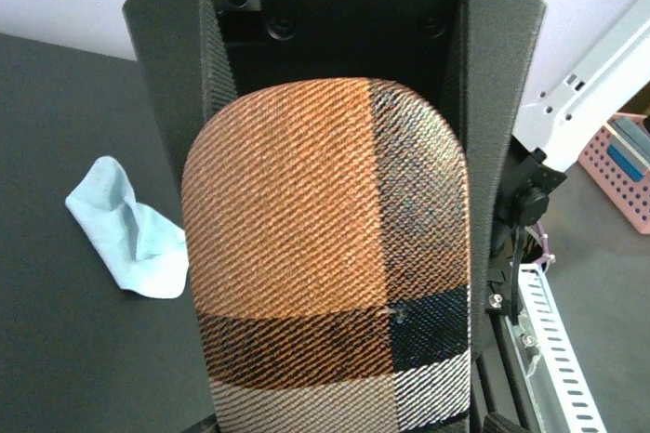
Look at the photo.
Determine whether the light-blue cloth at (x=137, y=240) must move left or right to become horizontally centred in the image. right
If the gripper fingers can only open to 2.9 centimeters, is the light-blue cloth at (x=137, y=240) too wide to fit between them? (Y/N) Y
